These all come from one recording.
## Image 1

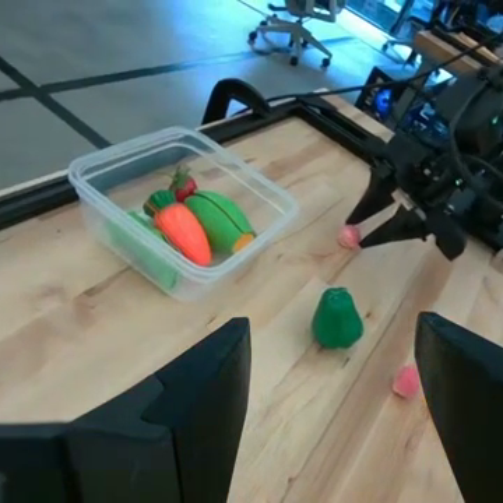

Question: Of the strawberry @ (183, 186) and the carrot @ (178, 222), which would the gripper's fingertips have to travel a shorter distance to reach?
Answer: carrot

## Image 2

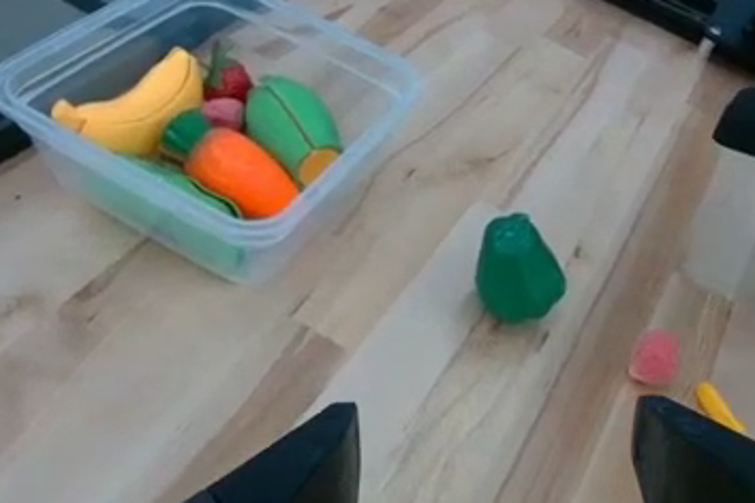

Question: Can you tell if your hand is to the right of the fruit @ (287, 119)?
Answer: yes

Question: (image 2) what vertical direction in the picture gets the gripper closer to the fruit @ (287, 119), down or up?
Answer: up

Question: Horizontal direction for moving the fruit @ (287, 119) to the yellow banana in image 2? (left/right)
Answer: left

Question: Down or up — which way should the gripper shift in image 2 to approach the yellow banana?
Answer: up

